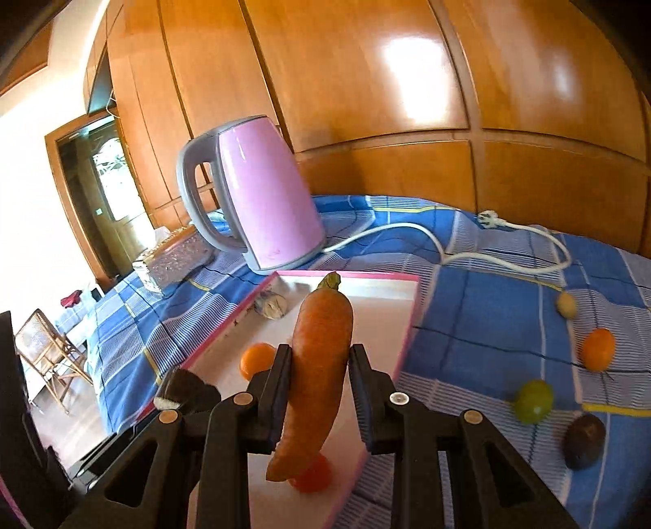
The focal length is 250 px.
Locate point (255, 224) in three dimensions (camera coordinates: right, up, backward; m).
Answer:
(-0.094, 0.084, -0.346)

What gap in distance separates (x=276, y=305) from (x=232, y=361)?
8.1cm

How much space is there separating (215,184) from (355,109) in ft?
0.935

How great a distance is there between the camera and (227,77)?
0.441 metres

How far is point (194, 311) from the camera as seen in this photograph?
1.223 feet

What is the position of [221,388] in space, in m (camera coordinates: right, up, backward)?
(-0.097, -0.103, -0.215)

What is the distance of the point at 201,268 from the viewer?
1.733 feet

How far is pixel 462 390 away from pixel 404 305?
0.109m

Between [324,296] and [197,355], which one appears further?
[197,355]

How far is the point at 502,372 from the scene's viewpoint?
15.6 centimetres

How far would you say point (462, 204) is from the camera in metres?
0.377

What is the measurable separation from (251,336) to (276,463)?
0.643 ft

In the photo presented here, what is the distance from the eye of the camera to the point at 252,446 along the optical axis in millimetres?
60

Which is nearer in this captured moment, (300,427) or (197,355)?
(300,427)

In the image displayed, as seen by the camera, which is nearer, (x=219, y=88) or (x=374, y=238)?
(x=374, y=238)

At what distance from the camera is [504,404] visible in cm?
13.3

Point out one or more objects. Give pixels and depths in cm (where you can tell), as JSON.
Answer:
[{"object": "carrot", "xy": [320, 358], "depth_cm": 10.4}, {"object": "orange", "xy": [256, 358], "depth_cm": 20.2}, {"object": "dark fruit", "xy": [584, 442]}, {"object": "small red fruit", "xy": [311, 476], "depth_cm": 11.4}, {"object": "green fruit", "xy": [534, 401]}, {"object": "bedspread", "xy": [488, 309], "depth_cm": 21.1}]

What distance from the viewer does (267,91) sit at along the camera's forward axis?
16.96 inches
